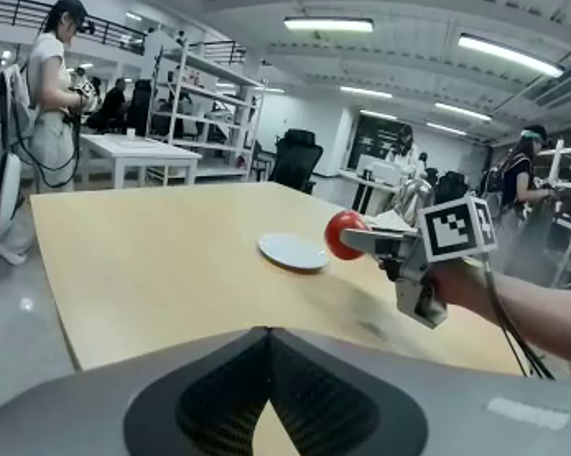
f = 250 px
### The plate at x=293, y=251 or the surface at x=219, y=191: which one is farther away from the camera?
The surface at x=219, y=191.

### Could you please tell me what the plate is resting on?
The plate is resting on the large table with a light wood-coloured top.

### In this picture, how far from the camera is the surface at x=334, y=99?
4.839 m.

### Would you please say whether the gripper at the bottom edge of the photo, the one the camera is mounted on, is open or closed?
The gripper at the bottom edge looks closed, with its fingertips meeting.

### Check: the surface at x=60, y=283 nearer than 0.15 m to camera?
No.

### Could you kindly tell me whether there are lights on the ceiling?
Yes, there are.

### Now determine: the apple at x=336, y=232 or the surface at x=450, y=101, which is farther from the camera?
The surface at x=450, y=101.

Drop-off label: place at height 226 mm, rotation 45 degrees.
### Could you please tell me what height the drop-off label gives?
226 mm

